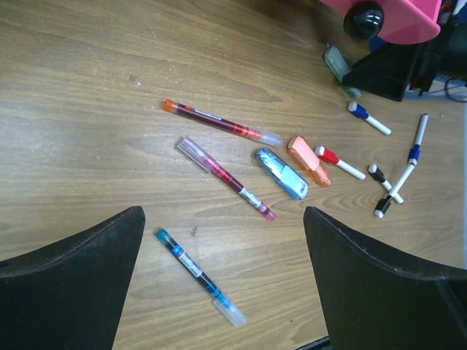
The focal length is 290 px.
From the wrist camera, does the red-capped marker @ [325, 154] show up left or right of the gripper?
right

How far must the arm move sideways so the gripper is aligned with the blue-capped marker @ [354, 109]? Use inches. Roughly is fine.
right by 7 inches

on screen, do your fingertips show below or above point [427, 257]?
above

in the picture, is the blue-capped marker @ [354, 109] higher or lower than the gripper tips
higher

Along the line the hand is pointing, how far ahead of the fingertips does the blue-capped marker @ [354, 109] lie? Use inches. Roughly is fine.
10 inches

